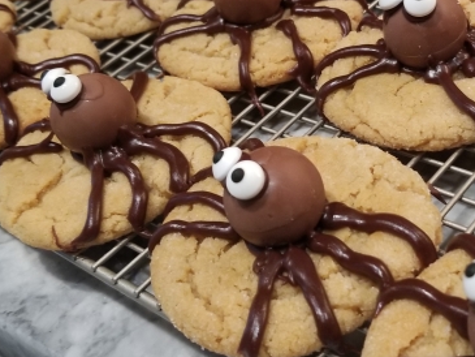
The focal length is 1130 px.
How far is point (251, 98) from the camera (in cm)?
35.9
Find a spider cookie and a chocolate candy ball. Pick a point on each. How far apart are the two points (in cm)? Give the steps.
Spider cookie: pixel (289, 244), depth ≈ 28.1 cm
Chocolate candy ball: pixel (280, 199), depth ≈ 26.9 cm
Gap in the image plane ≈ 1.2 cm
Depth gap = 28.1 − 26.9 = 1.2 cm
Total distance = √(gap in the image plane² + depth gap²) = √(1.2² + 1.2²) = 1.7 cm
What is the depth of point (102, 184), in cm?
32.0
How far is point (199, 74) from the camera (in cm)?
36.8
